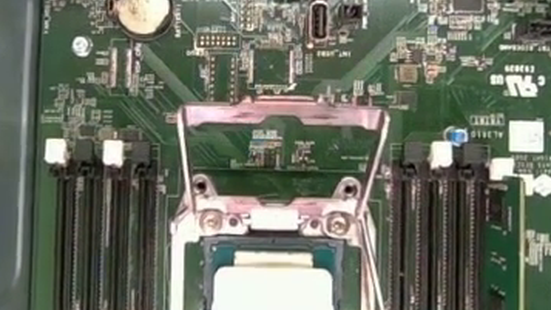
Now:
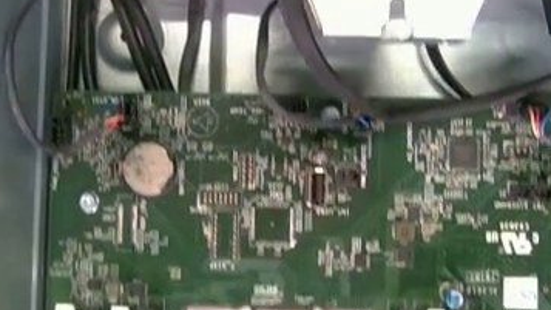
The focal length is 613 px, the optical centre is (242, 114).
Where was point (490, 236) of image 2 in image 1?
[494, 79]
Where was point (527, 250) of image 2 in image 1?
[532, 93]
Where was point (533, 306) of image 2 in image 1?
[539, 149]
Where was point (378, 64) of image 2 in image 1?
out of view
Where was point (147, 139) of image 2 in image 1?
out of view
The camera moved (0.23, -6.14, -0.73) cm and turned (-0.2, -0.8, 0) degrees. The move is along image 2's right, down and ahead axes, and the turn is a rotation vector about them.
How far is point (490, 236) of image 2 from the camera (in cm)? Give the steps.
In image 1: (494, 79)
Lens distortion: small
Corrected for the turn = (494, 79) rotated by (0.2, 0.8, 0) degrees = (504, 77)
Shift in y = 77 - 236 = -159 px
Pixels from centre = 77 - 114 = -37 px
Depth = (focal length × move down - pixels from centre × move ahead) / shift = (613 × (-6.14) - (-37) × (-0.73)) / (-159) = (-3763.82 - 27.01) / (-159) = -3790.83 / (-159) = 23.8 cm
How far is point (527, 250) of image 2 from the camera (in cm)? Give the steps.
In image 1: (532, 93)
Lens distortion: small
Corrected for the turn = (532, 93) rotated by (0.2, 0.8, 0) degrees = (543, 91)
Shift in y = 91 - 250 = -159 px
Pixels from centre = 91 - 114 = -23 px
Depth = (focal length × move down - pixels from centre × move ahead) / shift = (613 × (-6.14) - (-23) × (-0.73)) / (-159) = (-3763.82 - 16.79) / (-159) = -3780.61 / (-159) = 23.8 cm
